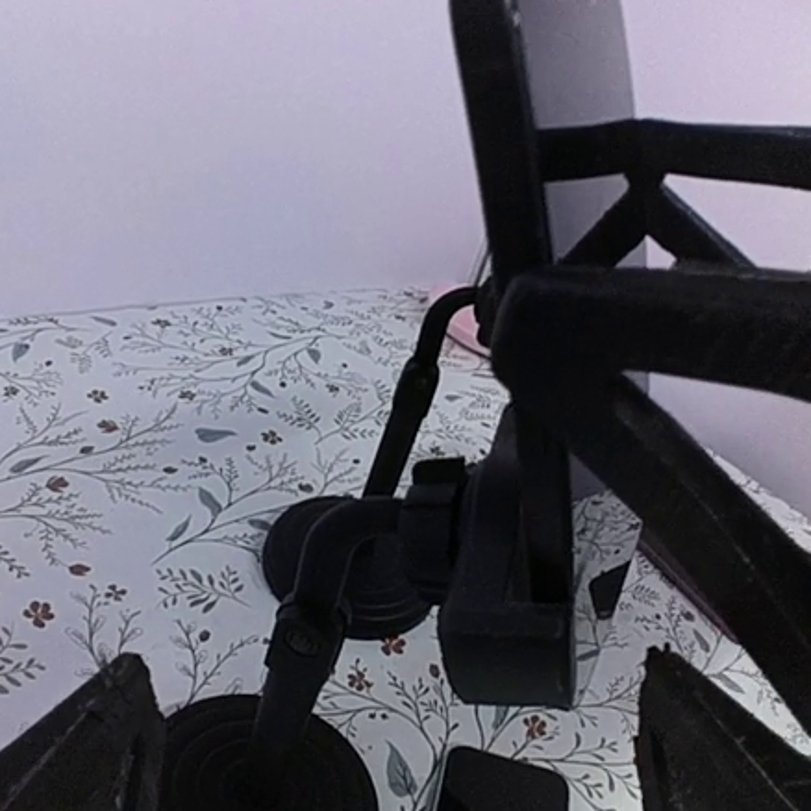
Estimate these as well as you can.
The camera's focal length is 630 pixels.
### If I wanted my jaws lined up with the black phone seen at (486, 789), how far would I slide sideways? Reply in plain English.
The arm's lateral step to align the jaws with the black phone seen at (486, 789) is 4.4 cm right.

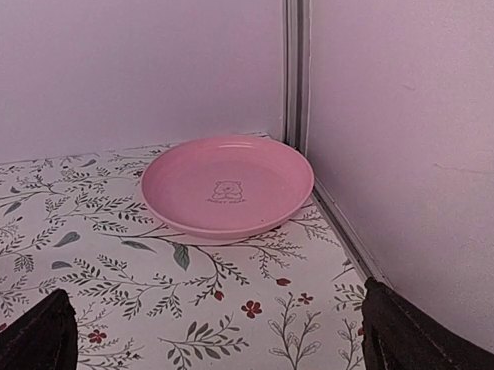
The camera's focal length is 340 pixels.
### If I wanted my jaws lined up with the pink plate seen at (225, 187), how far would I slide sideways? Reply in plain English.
The arm's lateral step to align the jaws with the pink plate seen at (225, 187) is 1.4 cm right.

